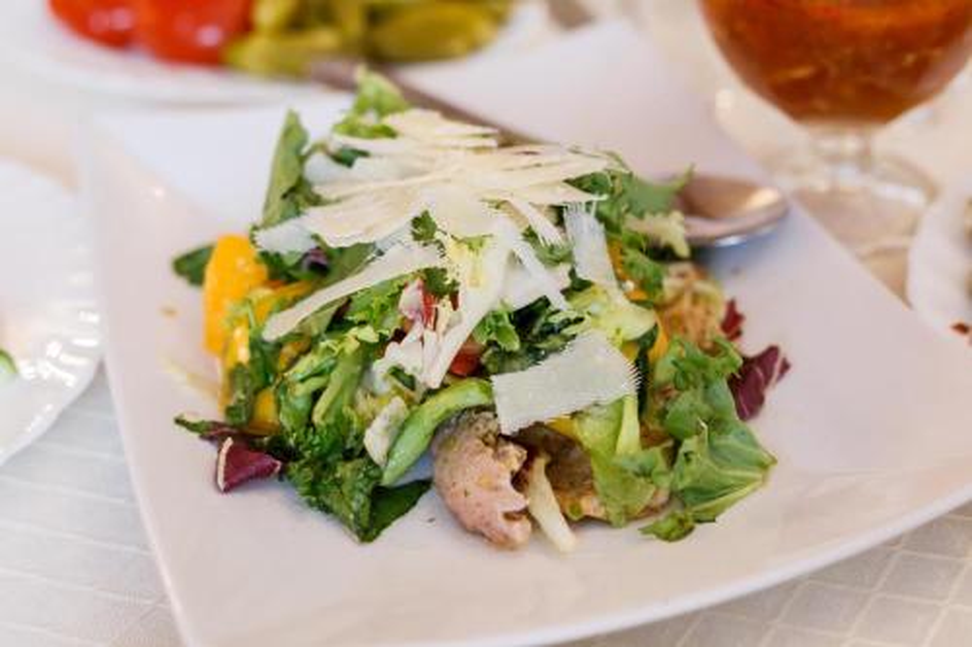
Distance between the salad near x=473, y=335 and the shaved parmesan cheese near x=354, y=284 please 1.5 inches
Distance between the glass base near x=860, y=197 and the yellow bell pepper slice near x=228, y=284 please 9.4 inches
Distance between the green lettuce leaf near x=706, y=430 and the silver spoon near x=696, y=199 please 5.8 inches
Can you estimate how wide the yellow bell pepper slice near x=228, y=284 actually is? 0.7 inches
